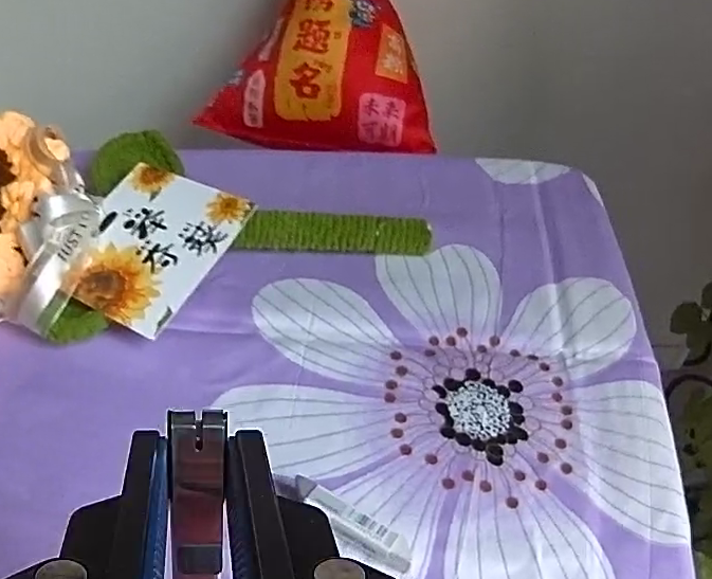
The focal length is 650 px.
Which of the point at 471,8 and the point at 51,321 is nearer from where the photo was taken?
the point at 51,321

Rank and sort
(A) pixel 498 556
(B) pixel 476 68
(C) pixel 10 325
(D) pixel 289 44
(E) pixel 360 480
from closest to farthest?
(A) pixel 498 556
(E) pixel 360 480
(C) pixel 10 325
(D) pixel 289 44
(B) pixel 476 68

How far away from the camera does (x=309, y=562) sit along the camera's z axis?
0.086 m

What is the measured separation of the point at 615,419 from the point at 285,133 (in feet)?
1.114

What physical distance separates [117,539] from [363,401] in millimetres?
247

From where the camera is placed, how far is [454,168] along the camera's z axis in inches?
18.11

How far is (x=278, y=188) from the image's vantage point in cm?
44.0

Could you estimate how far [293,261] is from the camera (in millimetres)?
394

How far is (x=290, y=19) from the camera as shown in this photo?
50.9 cm

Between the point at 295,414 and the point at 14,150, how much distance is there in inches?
10.55

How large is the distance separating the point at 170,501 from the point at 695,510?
0.622 meters

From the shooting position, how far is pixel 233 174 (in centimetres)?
45.0

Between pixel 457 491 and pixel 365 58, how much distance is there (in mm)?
332

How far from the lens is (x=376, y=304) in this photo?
372 millimetres

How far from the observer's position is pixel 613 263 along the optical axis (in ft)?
1.318

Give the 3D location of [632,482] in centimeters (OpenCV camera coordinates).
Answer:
(14.2, 9.3, 29.7)

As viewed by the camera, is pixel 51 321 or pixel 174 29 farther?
pixel 174 29

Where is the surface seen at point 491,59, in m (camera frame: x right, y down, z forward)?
(0.147, -0.230, 0.632)

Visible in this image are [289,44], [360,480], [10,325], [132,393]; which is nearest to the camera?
[360,480]

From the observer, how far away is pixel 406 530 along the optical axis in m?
0.280

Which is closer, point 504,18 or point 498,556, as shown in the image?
point 498,556

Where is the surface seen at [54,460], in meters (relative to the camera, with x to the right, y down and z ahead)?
(-0.147, 0.087, 0.291)

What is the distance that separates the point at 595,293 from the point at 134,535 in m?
0.347
